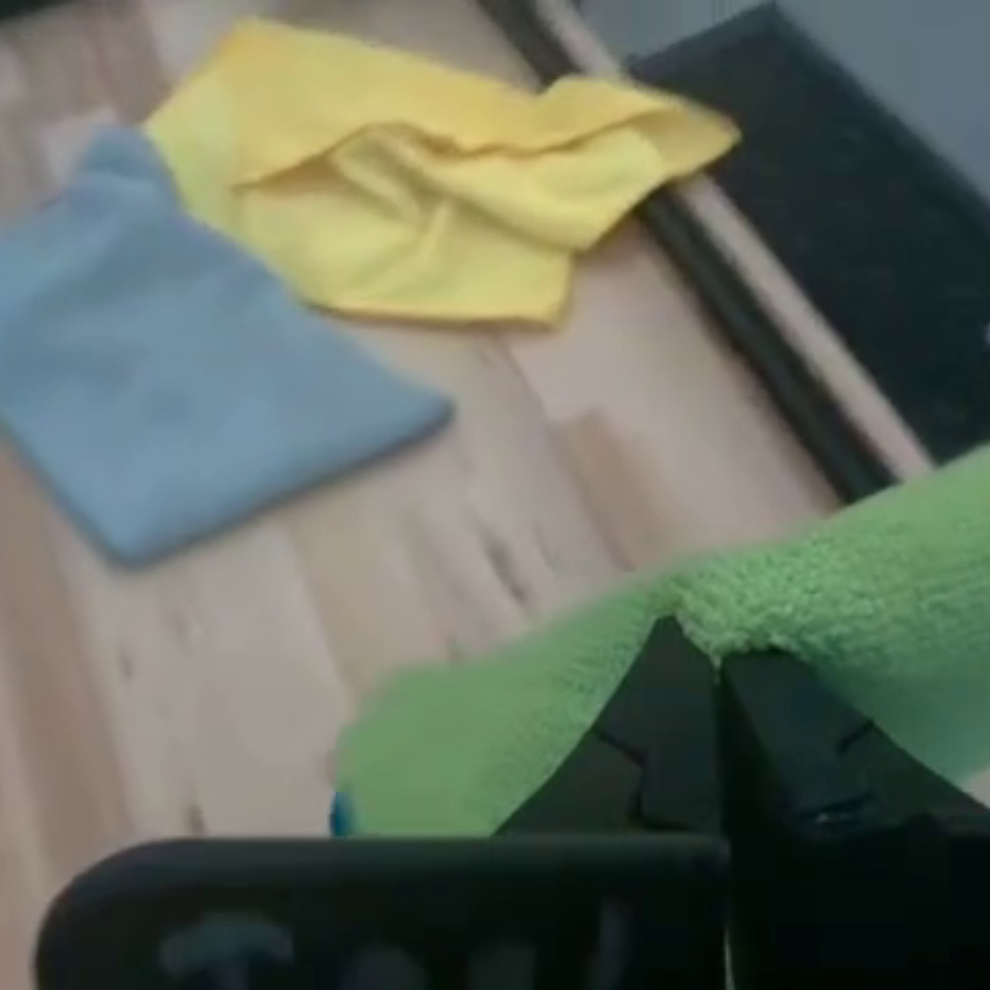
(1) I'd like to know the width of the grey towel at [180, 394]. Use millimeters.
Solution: 139 millimeters or so.
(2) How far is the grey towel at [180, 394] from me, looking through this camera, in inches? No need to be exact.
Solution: The depth is 16 inches.
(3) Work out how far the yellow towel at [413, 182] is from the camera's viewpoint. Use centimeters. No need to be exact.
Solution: About 47 centimeters from the camera.
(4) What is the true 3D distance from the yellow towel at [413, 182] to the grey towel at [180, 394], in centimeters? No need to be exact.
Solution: Somewhere around 16 centimeters.
